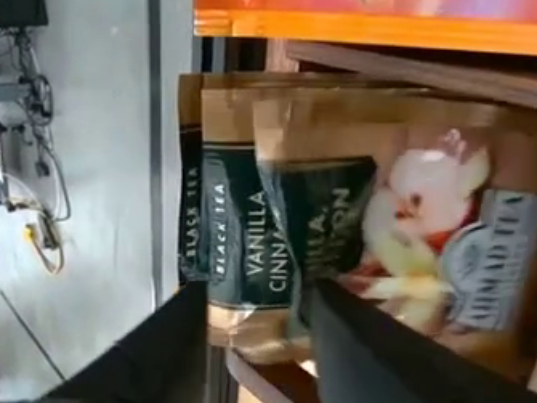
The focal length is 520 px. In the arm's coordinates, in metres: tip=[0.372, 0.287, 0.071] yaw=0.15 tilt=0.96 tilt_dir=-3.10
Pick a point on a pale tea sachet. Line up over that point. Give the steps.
Pale tea sachet: at (380, 249)
Spot straight below the gripper: (279, 300)
Error right in the picture ≈ 0.012 m
Error up in the picture ≈ 0.011 m
Picture right, in the arm's axes = (cos(yaw), sin(yaw)) = (cos(0.15), sin(0.15)) = (0.989, 0.149)
Picture up, in the arm's axes = (-sin(yaw), cos(yaw)) = (-0.149, 0.989)
Move = error right · picture right + error up · picture up = 0.012 · (0.989, 0.149) + 0.011 · (-0.149, 0.989) = (0.010, 0.013) m
Goal = tip + move = (0.372, 0.287) + (0.010, 0.013) = (0.382, 0.300) m
Length of the move = √(0.010² + 0.013²) = 0.016 m
Already lined up (within 0.02 m)? 0.016 < 0.02, so yes
